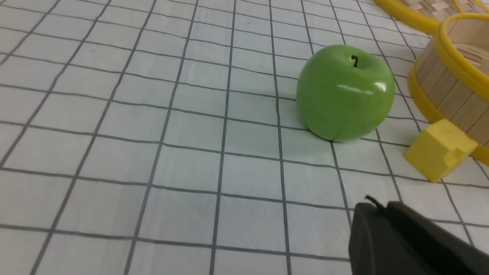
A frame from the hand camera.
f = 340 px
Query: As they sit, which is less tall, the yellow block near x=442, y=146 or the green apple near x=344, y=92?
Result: The yellow block.
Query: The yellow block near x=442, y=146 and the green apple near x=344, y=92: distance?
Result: 9.4 centimeters.
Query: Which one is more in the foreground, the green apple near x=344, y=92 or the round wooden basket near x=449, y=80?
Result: The green apple.
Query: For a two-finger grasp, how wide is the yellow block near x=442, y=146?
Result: 4.7 centimeters.
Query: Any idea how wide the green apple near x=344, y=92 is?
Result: 7.6 centimeters.
